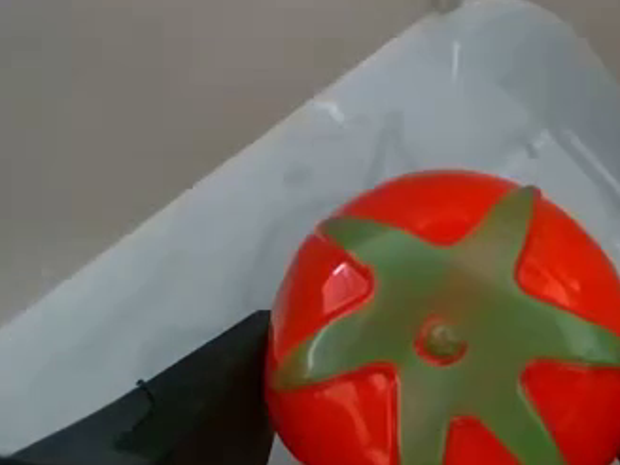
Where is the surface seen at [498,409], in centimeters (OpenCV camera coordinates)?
(2.0, 1.9, 6.4)

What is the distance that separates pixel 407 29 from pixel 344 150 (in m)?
0.03

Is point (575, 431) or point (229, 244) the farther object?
point (229, 244)

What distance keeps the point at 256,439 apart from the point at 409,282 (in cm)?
3.6

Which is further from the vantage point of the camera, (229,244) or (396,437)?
(229,244)

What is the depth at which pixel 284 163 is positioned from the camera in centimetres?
12.1

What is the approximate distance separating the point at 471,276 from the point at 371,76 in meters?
0.06

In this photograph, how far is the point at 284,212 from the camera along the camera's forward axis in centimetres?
12.1

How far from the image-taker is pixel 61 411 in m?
0.12

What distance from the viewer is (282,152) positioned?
0.12 metres

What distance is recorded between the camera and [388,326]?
68mm

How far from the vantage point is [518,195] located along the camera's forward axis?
75mm

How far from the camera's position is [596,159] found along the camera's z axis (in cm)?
11.2

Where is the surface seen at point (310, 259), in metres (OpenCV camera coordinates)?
(0.000, 0.003, 0.076)

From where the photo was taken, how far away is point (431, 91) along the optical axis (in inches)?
4.66

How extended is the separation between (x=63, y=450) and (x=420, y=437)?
36 mm

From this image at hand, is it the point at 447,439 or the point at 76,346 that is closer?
the point at 447,439

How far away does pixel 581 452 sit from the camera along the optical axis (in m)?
0.06

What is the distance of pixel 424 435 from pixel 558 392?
0.01 metres

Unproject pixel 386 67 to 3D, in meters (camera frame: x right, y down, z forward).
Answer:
(0.015, -0.033, 0.120)

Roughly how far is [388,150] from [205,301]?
0.151ft
